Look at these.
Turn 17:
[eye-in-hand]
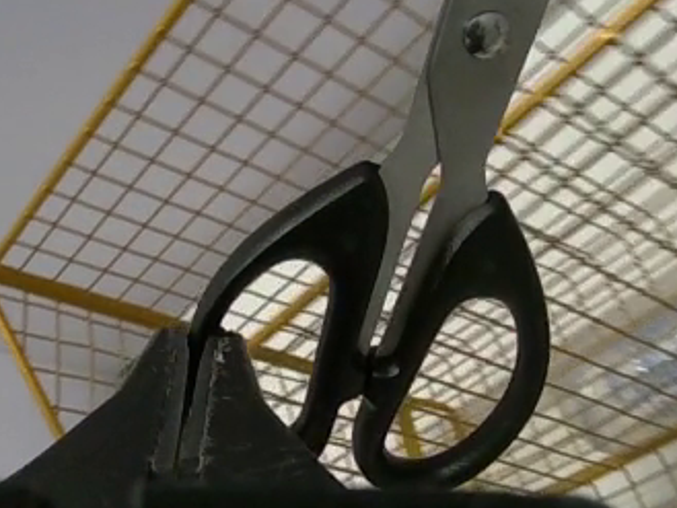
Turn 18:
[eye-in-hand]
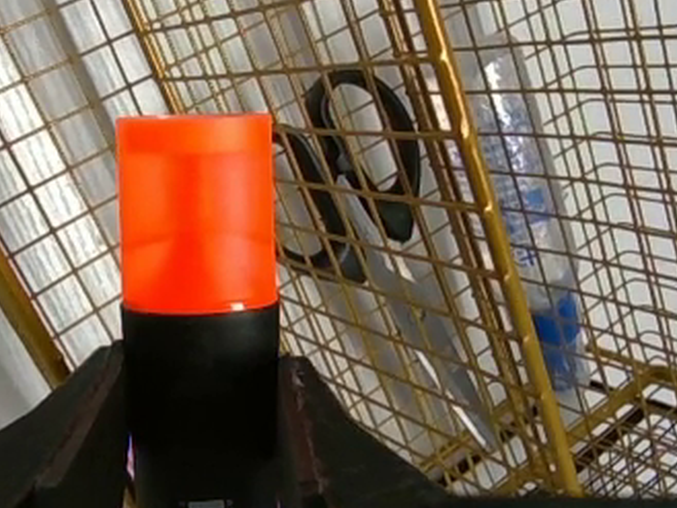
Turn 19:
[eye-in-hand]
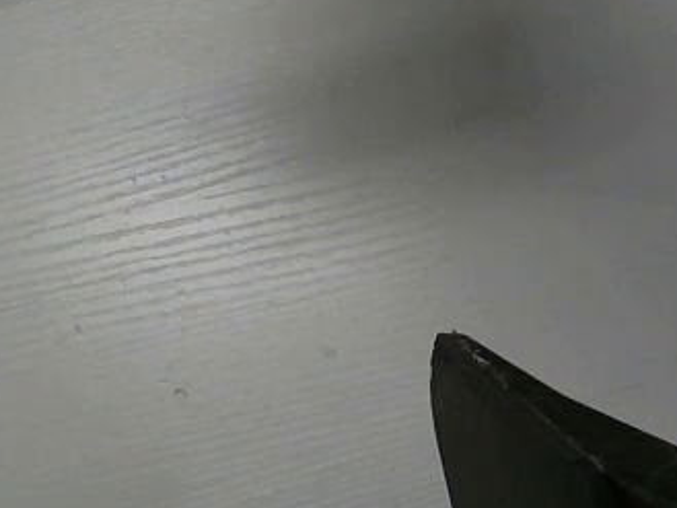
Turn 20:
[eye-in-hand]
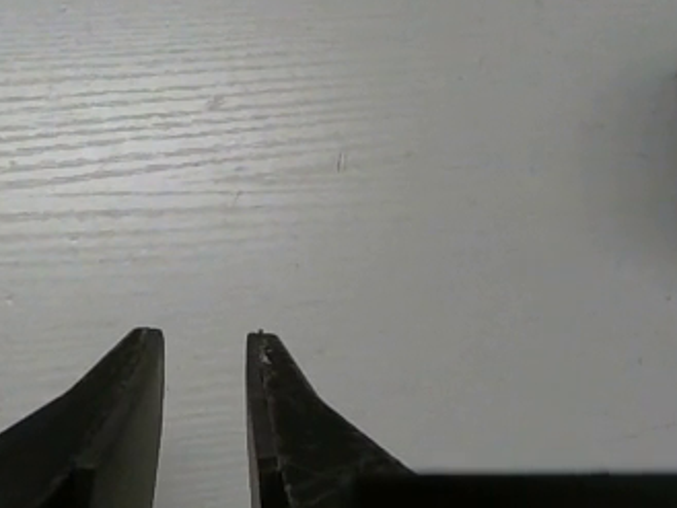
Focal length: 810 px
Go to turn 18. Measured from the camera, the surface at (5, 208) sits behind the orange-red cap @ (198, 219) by 11.4cm.
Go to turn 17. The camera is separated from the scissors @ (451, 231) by 13.7cm.
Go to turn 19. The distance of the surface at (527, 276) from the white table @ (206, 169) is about 12.3cm.
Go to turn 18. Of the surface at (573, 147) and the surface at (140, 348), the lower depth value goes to the surface at (140, 348).
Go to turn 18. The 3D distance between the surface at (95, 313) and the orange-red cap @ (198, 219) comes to 15.0cm.
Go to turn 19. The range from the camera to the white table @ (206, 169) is 29.5cm.
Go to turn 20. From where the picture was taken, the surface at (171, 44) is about 27.1cm away.
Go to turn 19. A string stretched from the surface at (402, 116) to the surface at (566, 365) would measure 10.8cm.
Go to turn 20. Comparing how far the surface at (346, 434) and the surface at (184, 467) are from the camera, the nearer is the surface at (346, 434).
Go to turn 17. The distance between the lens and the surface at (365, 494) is 3.5cm.
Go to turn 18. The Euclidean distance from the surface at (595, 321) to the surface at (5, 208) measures 26.8cm.
